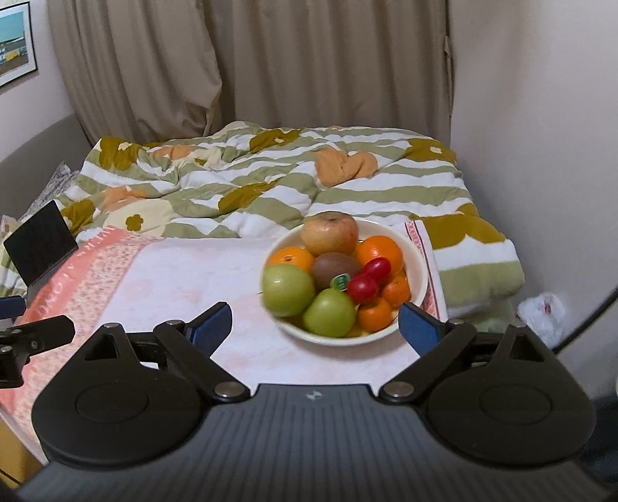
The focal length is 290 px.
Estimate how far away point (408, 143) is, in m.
1.043
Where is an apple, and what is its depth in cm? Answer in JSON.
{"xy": [288, 290], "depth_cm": 27.5}
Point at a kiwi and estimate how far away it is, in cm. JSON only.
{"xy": [329, 265], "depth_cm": 31.0}
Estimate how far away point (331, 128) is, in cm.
126.8
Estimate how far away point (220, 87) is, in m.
1.166
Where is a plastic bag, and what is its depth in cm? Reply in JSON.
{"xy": [544, 312], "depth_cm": 53.7}
